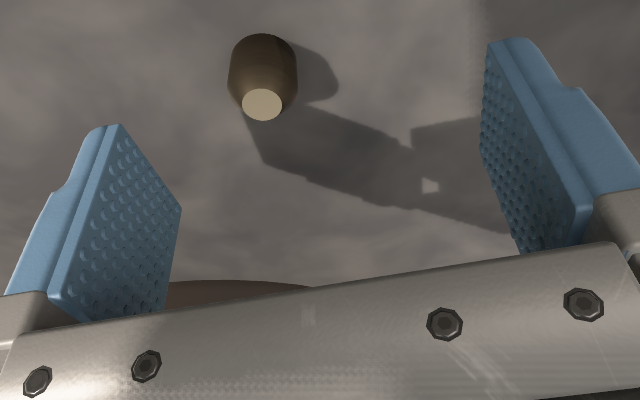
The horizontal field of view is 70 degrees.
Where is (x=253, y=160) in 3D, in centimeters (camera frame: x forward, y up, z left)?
(18.7, 1.6, 2.7)

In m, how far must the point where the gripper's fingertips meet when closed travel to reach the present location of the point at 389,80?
0.05

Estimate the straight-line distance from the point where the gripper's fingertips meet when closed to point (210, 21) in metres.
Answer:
0.05

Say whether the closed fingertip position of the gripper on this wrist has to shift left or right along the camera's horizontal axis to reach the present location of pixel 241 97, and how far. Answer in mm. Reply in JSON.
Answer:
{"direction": "left", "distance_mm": 21}

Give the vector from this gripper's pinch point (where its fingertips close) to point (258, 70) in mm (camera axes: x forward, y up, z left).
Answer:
(5, 20, 16)

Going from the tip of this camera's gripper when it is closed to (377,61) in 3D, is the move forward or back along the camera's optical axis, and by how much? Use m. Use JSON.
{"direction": "forward", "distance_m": 0.024}

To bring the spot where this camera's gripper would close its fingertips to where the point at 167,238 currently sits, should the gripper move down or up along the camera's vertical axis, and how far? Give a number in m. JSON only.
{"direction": "down", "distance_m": 0.029}

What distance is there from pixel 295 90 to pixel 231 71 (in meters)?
0.02

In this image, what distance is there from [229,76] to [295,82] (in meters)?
0.02

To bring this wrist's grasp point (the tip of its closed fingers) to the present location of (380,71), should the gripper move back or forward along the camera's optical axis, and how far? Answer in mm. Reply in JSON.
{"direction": "forward", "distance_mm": 27}

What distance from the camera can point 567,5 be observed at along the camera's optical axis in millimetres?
143

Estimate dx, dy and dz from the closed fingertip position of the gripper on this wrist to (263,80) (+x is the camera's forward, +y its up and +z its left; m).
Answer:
(0.004, 0.017, 0.014)

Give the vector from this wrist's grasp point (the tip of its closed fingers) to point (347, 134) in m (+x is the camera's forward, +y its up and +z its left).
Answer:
(0.049, 0.008, -0.013)

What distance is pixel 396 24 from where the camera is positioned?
0.14 meters

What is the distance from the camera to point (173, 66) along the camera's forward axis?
0.498 feet

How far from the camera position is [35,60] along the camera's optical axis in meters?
0.15

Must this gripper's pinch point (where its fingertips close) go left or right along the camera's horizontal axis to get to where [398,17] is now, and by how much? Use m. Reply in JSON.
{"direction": "right", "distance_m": 0.027}

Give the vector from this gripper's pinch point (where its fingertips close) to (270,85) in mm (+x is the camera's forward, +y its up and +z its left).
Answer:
(5, 16, 12)

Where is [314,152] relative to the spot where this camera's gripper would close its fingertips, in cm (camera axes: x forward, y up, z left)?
(5.5, 0.2, 0.0)

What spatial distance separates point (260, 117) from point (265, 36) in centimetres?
2.6
